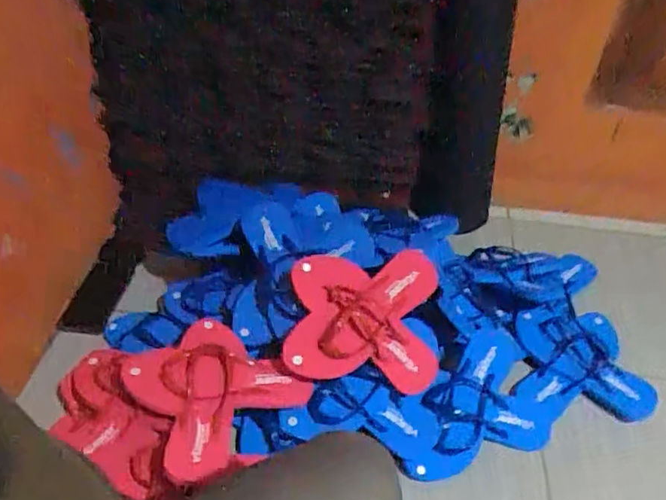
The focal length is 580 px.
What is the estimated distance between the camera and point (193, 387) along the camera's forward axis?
2.478ft

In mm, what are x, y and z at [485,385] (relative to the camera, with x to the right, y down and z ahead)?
(226, 202, 845)

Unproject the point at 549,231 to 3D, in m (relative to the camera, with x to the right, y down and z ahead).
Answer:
(0.485, -0.041, 1.279)

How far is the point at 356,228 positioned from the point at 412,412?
0.29 meters

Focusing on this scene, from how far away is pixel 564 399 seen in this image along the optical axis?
0.90 m

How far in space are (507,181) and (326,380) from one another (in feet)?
2.42

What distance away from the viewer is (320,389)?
0.79 meters

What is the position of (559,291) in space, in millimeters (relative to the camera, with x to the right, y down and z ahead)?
(395, 73, 992)

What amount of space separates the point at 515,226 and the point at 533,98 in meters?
0.30

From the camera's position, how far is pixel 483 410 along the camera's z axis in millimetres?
834

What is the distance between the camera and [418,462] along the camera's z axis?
0.80 m

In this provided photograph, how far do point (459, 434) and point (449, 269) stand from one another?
26.2cm

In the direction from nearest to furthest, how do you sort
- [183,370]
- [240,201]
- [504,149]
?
[183,370]
[240,201]
[504,149]

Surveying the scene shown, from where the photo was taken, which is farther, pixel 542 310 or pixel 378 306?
pixel 542 310

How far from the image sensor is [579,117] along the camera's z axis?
44.75 inches

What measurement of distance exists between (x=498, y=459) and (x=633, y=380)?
25.7 centimetres

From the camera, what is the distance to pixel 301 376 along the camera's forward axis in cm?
79.3

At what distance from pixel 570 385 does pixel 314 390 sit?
425mm

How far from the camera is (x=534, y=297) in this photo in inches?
38.93

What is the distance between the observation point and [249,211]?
0.94 meters

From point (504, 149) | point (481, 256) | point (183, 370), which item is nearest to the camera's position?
point (183, 370)

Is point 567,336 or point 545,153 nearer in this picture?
point 567,336

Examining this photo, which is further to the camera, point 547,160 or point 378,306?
point 547,160
